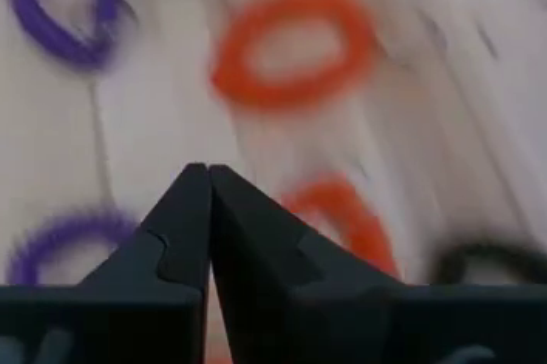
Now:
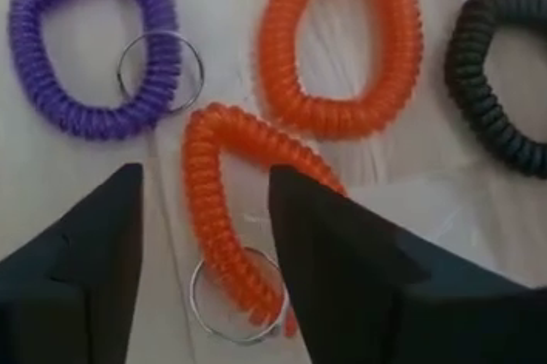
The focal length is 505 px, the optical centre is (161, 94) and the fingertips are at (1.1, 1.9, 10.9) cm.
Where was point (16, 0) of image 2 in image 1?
[12, 253]
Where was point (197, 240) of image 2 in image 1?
out of view
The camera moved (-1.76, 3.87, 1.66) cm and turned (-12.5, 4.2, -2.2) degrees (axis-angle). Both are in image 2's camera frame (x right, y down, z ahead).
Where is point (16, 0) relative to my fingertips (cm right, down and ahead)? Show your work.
In image 1: (12, 253)
Lens distortion: small
Corrected for the turn = (12, 253) rotated by (12.5, -4.2, 2.2) degrees = (-26, 134)
Shift in y = 134 - 0 = 134 px
Pixels from centre = 134 - 94 = 40 px
Depth = (focal length × move down - pixels from centre × move ahead) / shift = (505 × 3.87 - 40 × 1.66) / 134 = (1954.35 - 66.4) / 134 = 1887.95 / 134 = 14.1 cm
Right of the camera = (x - centre x) × depth / focal length = (16 - 161) × 14.1 / 505 = -4.0 cm
Down from the camera = (y - centre y) × depth / focal length = (0 - 94) × 14.1 / 505 = -2.6 cm
From the fingertips = (right, down, depth) - fingertips = (-4.0, -2.6, 14.1) - (1.1, 1.9, 10.9) = (-5.1, -4.5, 3.2) cm
Would closing now pinch that exact spot? no
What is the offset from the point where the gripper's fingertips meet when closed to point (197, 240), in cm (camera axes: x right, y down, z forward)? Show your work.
In image 1: out of view, so can't triangulate
Estimated depth ≈ 13.1 cm
Right of the camera = (x - centre x) × depth / focal length = (197 - 161) × 13.1 / 505 = 0.9 cm
Down from the camera = (y - centre y) × depth / focal length = (240 - 94) × 13.1 / 505 = 3.8 cm
From the fingertips = (right, down, depth) - fingertips = (0.9, 3.8, 13.1) - (1.1, 1.9, 10.9) = (-0.2, 1.9, 2.2) cm
Would closing now pinch that exact spot? no
